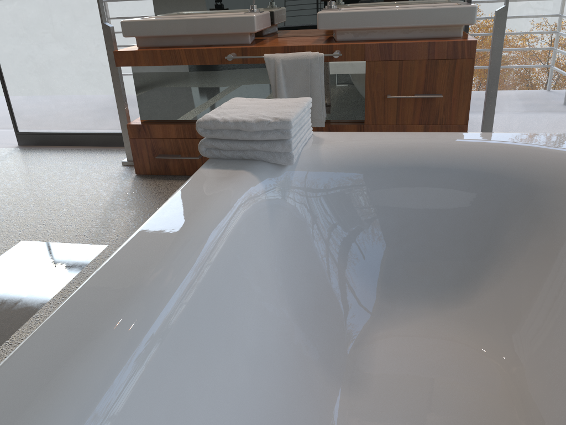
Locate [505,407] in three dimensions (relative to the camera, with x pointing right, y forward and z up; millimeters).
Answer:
(535, 1179, -480)

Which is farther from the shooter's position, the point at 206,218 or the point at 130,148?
the point at 130,148

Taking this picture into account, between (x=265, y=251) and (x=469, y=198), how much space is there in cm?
67

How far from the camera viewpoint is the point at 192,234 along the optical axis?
1.05 metres

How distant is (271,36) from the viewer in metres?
2.89

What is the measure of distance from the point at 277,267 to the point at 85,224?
4.42ft

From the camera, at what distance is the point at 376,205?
61.4 inches

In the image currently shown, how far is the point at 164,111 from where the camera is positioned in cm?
277

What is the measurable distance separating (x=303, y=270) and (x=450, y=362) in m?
0.47

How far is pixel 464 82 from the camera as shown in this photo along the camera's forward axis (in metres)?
2.35

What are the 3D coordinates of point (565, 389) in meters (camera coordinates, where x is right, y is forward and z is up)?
(0.65, 1.13, -0.42)

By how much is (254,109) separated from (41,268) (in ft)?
3.66

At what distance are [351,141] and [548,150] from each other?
0.58 m

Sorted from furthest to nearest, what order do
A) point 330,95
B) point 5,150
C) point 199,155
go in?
point 5,150 → point 199,155 → point 330,95

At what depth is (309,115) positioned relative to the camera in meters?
1.64

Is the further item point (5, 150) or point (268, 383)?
point (5, 150)

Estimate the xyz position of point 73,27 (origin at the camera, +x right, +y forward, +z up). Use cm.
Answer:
(-233, 546, 200)

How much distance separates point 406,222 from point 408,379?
50 cm

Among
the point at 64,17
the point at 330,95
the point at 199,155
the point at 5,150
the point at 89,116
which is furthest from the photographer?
the point at 89,116

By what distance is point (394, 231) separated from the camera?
1.56 meters

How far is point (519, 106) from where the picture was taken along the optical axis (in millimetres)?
7629

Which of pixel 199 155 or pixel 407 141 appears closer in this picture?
pixel 407 141

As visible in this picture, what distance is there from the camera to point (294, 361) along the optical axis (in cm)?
120
